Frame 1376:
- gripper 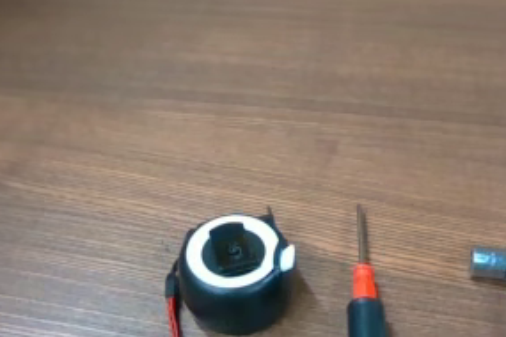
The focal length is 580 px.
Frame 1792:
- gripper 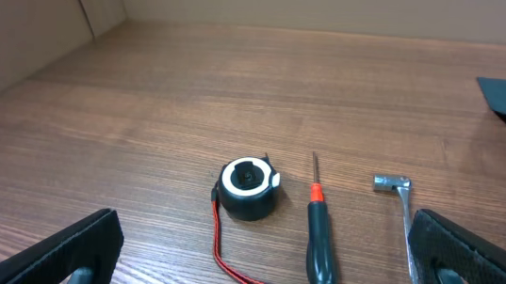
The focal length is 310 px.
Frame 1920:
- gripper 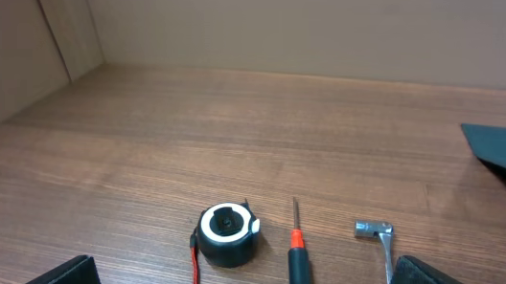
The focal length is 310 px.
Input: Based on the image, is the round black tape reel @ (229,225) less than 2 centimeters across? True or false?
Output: False
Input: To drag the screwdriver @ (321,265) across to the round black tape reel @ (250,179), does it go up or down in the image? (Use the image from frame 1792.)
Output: up
